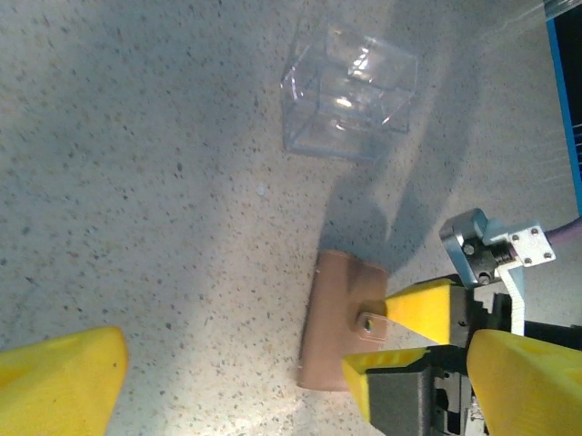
Operator: Let me know the depth of the spot at pixel column 494, row 171. Report lengths in m.
Robot: 0.48
Operator: Distance of the spot at pixel column 369, row 204 from the lens (m)?
Robot: 0.34
Operator: Estimate the camera's range to the spot at pixel column 144, row 158. Report lengths in m.
Robot: 0.23
Operator: Is the camera more than 0.5 metres away from the spot at pixel column 59, row 171?
Robot: No
Operator: Let me know the depth of the spot at pixel column 552, row 22. Report lengths in m.
Robot: 0.71
